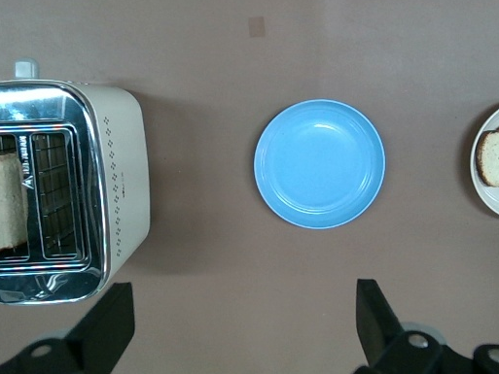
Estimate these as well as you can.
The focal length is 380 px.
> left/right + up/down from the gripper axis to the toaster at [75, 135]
left by 19.8 cm, then up by 5.4 cm
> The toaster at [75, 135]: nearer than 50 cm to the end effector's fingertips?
yes
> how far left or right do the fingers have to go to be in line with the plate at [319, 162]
right by 8.4 cm
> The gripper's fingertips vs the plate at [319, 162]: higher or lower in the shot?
lower
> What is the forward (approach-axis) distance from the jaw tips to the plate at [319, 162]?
42.1 cm
